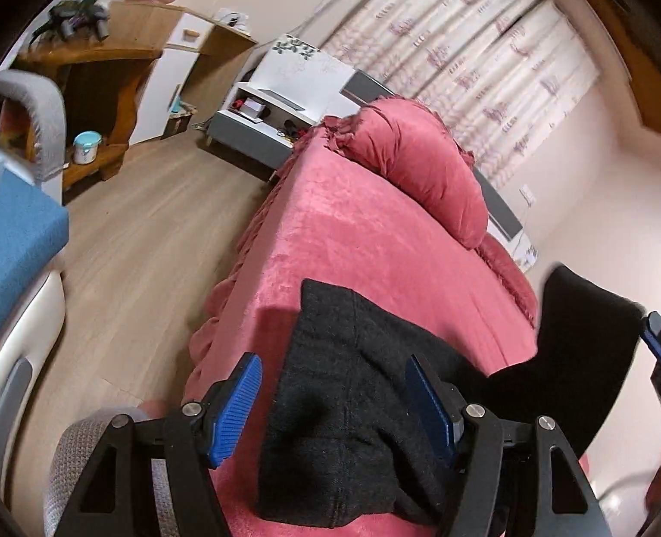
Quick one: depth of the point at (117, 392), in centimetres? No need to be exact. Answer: 42 cm
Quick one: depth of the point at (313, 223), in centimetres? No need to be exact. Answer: 43 cm
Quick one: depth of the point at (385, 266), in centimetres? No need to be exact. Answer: 45 cm
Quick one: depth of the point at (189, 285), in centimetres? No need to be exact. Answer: 76 cm
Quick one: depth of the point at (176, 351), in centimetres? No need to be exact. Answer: 59 cm
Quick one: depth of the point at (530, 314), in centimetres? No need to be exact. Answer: 125 cm
